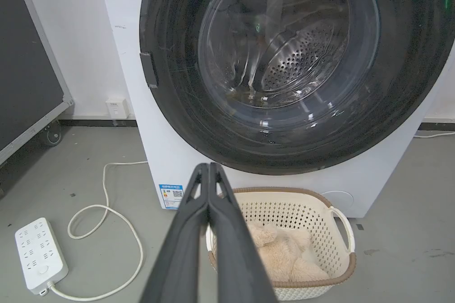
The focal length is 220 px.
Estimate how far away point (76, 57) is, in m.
0.981
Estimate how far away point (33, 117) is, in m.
0.893
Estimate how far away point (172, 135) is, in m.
0.516
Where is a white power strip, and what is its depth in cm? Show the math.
Pixel: (45, 267)
Edge pixels: (22, 264), (60, 249)
Apparent size = √((60 - 22)² + (264 - 249)²) = 41 px
True size ≈ 10.4 cm
Distance = focal length × true size / apparent size = 220 × 10.4 / 41 = 55.8 cm
